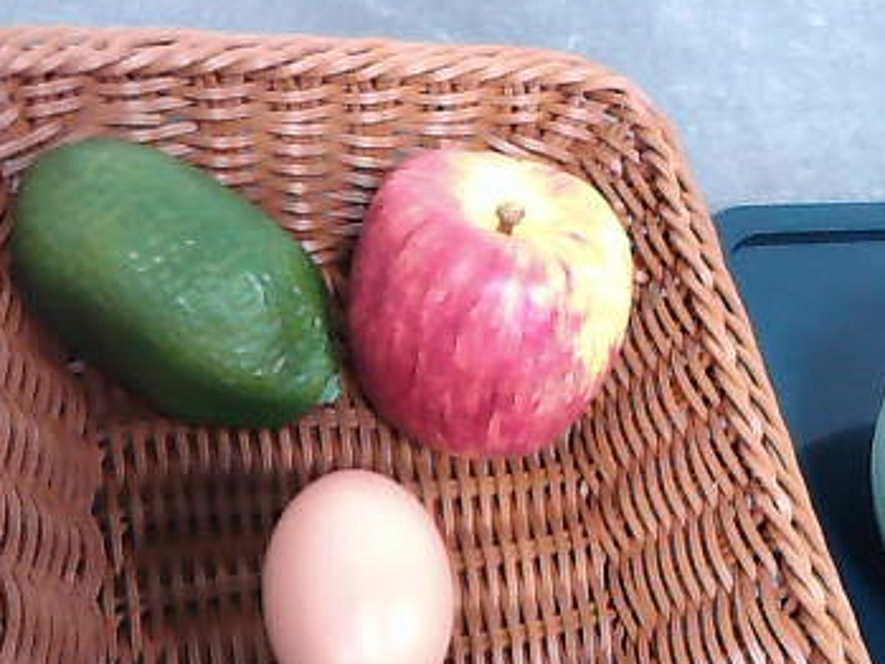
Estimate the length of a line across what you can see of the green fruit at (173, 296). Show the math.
True size ≈ 5.2 cm
Endpoints: (119, 378), (240, 196)
Apparent size = sqrt((240 - 119)^2 + (378 - 196)^2) = 219 px
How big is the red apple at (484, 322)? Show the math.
True size ≈ 7.5 cm
Endpoints: (460, 452), (515, 161)
Apparent size = sqrt((515 - 460)^2 + (452 - 161)^2) = 296 px
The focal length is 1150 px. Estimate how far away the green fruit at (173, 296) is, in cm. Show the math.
Distance from the camera = focal length * true size / apparent size = 1150 * 5.2 / 219 = 27.3 cm
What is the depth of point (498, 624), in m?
0.302
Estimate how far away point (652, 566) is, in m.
0.305
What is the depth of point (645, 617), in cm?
30.4
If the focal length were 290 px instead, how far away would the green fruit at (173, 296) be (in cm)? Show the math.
Distance from the camera = focal length * true size / apparent size = 290 * 5.2 / 219 = 6.9 cm
